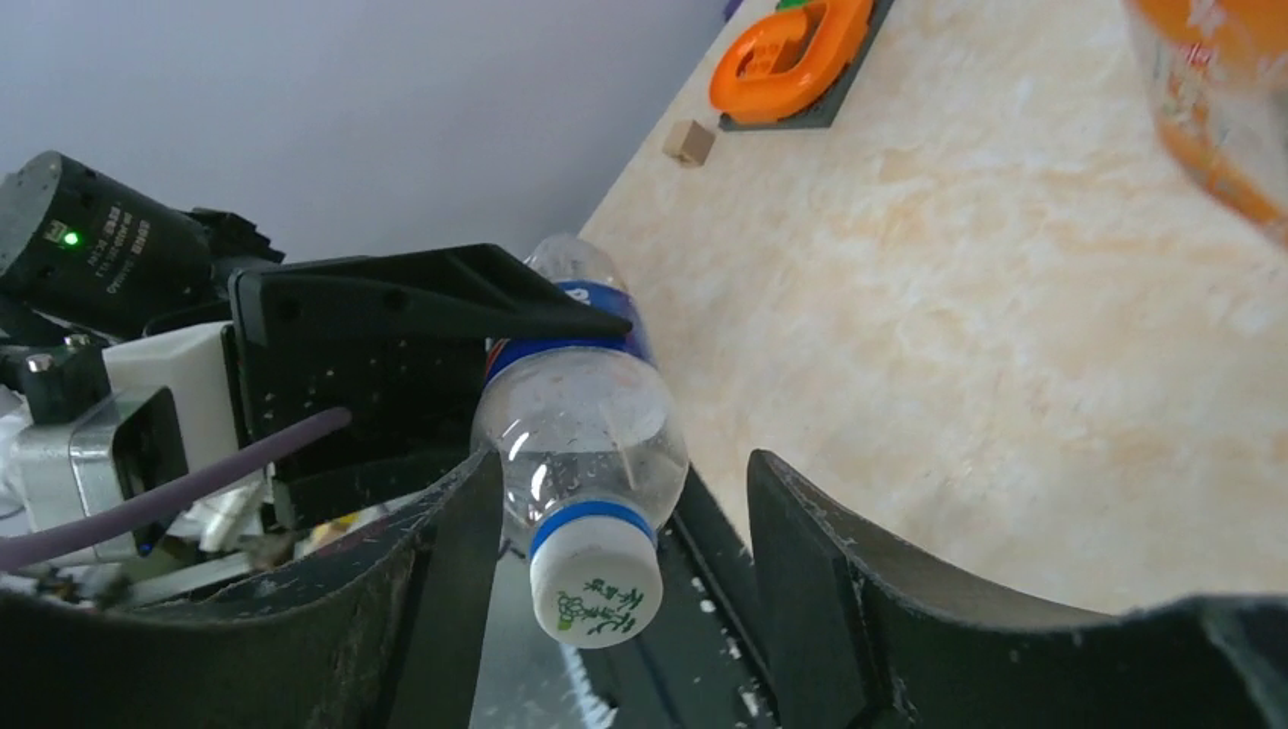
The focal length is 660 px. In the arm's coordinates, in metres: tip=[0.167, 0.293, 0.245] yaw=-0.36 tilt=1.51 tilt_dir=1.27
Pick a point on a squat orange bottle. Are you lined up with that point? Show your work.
Squat orange bottle: pixel (1209, 44)
Going straight down, the gripper lands at: (1012, 634)
Error right in the image ≈ 0.144 m
Error up in the image ≈ 0.115 m
Image right, in the arm's axes = (cos(yaw), sin(yaw)) = (cos(-0.36), sin(-0.36)) = (0.936, -0.352)
Image up, in the arm's axes = (-sin(yaw), cos(yaw)) = (0.352, 0.936)
Move = error right × image right + error up × image up = 0.144 × (0.936, -0.352) + 0.115 × (0.352, 0.936) = (0.175, 0.057) m
New position = tip + move = (0.167, 0.293) + (0.175, 0.057) = (0.342, 0.350) m
Length of the move = √(0.175² + 0.057²) = 0.184 m
Lined up (within 0.02 m)? 0.184 ≥ 0.02, so no
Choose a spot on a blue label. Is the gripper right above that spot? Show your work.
Blue label: pixel (597, 295)
Going straight down, the gripper lands at: (1012, 634)
Error right in the image ≈ -0.056 m
Error up in the image ≈ 0.109 m
Image right, in the arm's axes = (cos(yaw), sin(yaw)) = (cos(-0.36), sin(-0.36)) = (0.936, -0.352)
Image up, in the arm's axes = (-sin(yaw), cos(yaw)) = (0.352, 0.936)
Move = error right × image right + error up × image up = -0.056 × (0.936, -0.352) + 0.109 × (0.352, 0.936) = (-0.014, 0.122) m
New position = tip + move = (0.167, 0.293) + (-0.014, 0.122) = (0.153, 0.415) m
Length of the move = √((-0.014)² + 0.122²) = 0.123 m
Lined up (within 0.02 m)? 0.123 ≥ 0.02, so no
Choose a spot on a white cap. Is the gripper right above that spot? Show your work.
White cap: pixel (597, 576)
Going straight down, the gripper lands at: (1012, 634)
Error right in the image ≈ -0.018 m
Error up in the image ≈ -0.021 m, after correcting for the viewing angle (in raw pixels, the point is above the landing spot)
Image right, in the arm's axes = (cos(yaw), sin(yaw)) = (cos(-0.36), sin(-0.36)) = (0.936, -0.352)
Image up, in the arm's axes = (-sin(yaw), cos(yaw)) = (0.352, 0.936)
Move = error right × image right + error up × image up = -0.018 × (0.936, -0.352) + (-0.021) × (0.352, 0.936) = (-0.024, -0.013) m
New position = tip + move = (0.167, 0.293) + (-0.024, -0.013) = (0.143, 0.280) m
Length of the move = √((-0.024)² + (-0.013)²) = 0.027 m
Lined up (within 0.02 m)? 0.027 ≥ 0.02, so no
